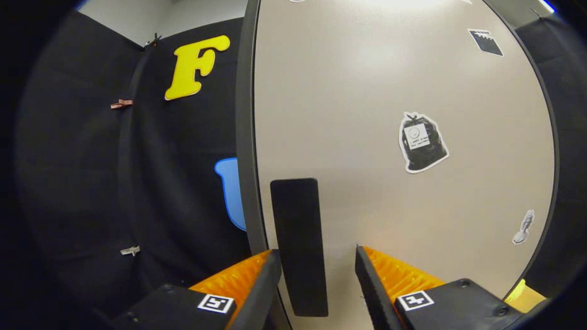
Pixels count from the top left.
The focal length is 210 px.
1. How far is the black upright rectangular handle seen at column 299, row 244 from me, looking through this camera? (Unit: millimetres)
It's 126 mm away.
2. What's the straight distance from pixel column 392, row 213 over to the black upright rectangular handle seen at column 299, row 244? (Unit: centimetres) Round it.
roughly 7 cm
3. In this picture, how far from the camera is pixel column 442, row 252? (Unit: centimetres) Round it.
Roughly 12 cm from the viewpoint.
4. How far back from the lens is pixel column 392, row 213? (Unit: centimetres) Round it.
That's 13 cm.
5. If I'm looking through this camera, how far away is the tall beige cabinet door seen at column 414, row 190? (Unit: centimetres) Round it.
The camera is 13 cm from the tall beige cabinet door seen at column 414, row 190.
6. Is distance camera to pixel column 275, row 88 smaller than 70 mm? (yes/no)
no
